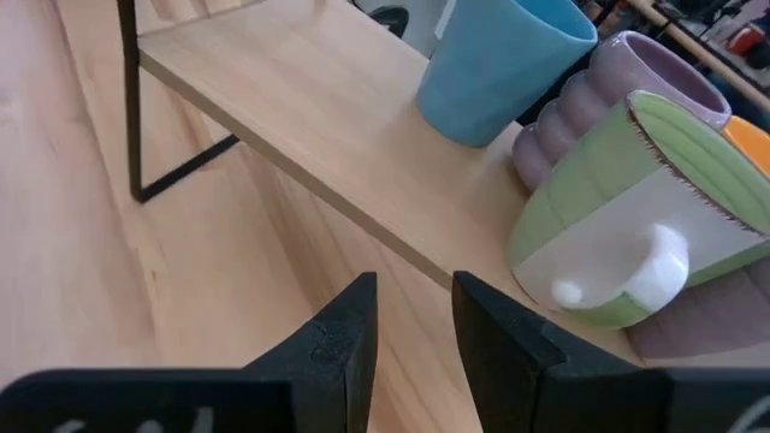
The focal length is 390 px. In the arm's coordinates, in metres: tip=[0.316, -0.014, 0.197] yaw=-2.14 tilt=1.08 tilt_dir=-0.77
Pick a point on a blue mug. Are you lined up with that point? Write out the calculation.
Blue mug: pixel (499, 60)
Going straight down, the gripper lands: below the image
Error right in the image ≈ 0.065 m
Error up in the image ≈ 0.171 m
Image right, in the arm's axes = (cos(yaw), sin(yaw)) = (cos(-2.14), sin(-2.14)) = (-0.539, -0.842)
Image up, in the arm's axes = (-sin(yaw), cos(yaw)) = (0.842, -0.539)
Move = error right · image right + error up · image up = 0.065 · (-0.539, -0.842) + 0.171 · (0.842, -0.539) = (0.109, -0.147) m
Target = tip + move = (0.316, -0.014) + (0.109, -0.147) = (0.425, -0.161) m
Distance to move = √(0.109² + (-0.147)²) = 0.183 m
Lined up (within 0.02 m)? 0.183 ≥ 0.02, so no
